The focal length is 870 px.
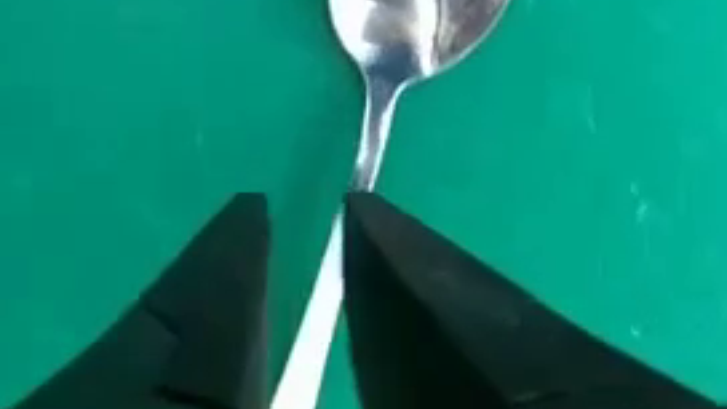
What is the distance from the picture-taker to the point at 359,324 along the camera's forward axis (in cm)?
10.0

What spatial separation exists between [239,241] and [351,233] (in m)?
0.017

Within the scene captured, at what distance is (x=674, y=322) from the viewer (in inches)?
6.50

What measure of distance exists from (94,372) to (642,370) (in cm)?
4.1

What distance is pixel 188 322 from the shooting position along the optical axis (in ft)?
0.233

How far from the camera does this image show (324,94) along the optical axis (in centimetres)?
15.1

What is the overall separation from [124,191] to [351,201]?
0.058 meters

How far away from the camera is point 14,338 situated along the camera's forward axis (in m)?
0.146

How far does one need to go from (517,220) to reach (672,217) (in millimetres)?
29

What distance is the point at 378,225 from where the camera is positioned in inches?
3.76

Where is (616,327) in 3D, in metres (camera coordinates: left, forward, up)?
(-0.043, 0.163, -0.021)

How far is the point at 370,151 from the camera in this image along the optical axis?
0.148 m

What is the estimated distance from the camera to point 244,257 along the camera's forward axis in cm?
8.5

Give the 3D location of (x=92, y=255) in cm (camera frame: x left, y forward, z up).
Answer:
(4.7, 14.7, -0.9)

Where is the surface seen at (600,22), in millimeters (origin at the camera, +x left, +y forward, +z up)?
(-42, 159, 33)

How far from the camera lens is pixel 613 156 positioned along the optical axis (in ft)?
0.524
